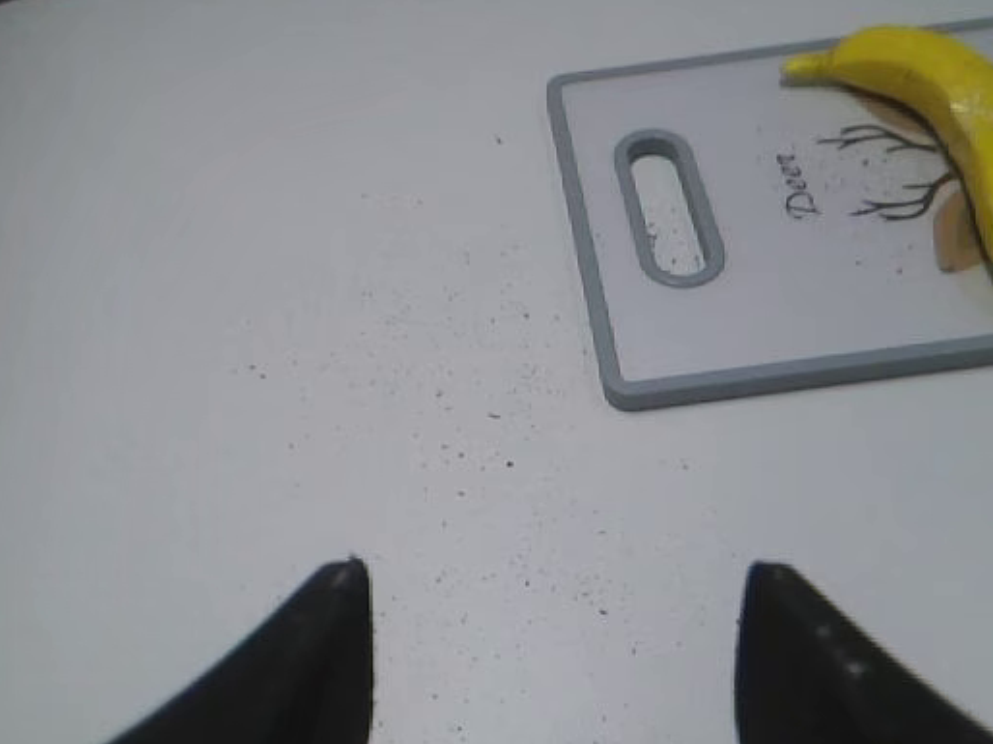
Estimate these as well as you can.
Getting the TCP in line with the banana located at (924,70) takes 18.4 cm right and 5.1 cm up.
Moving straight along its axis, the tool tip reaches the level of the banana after 39.0 cm.
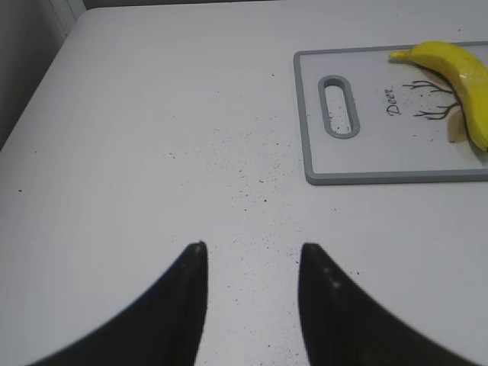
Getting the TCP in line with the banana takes 24.4 cm right and 3.4 cm up.
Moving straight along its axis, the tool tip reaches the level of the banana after 35.8 cm.
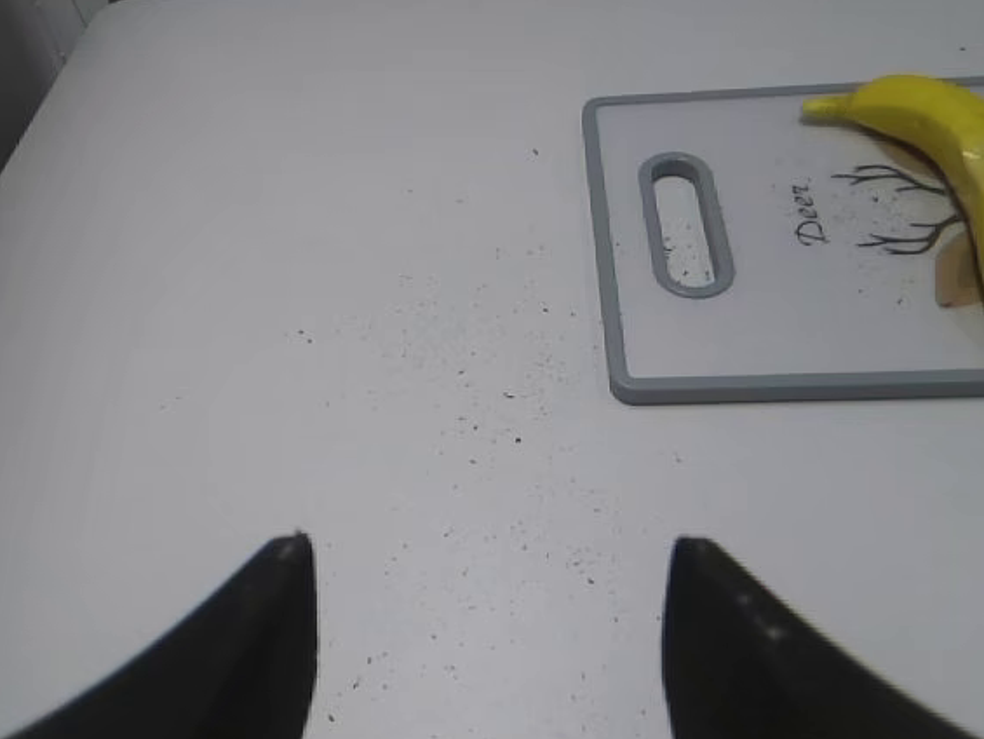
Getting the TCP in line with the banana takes 23.7 cm right and 4.0 cm up.
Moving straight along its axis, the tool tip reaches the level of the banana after 37.1 cm.
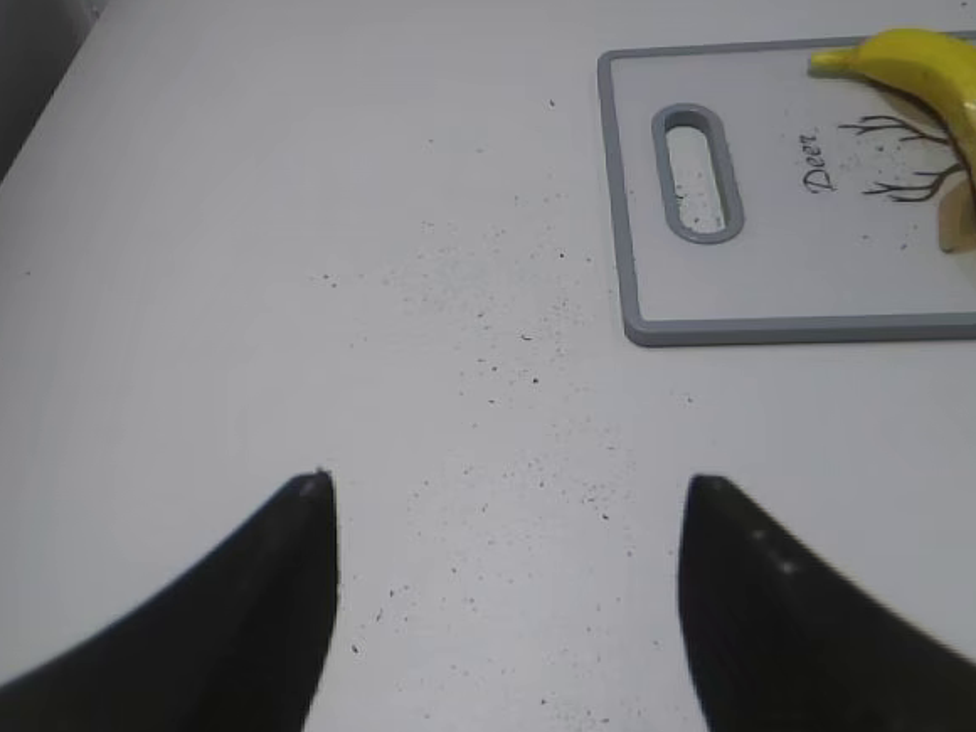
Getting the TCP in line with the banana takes 24.5 cm right and 3.3 cm up.
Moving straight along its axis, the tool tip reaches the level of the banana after 35.5 cm.
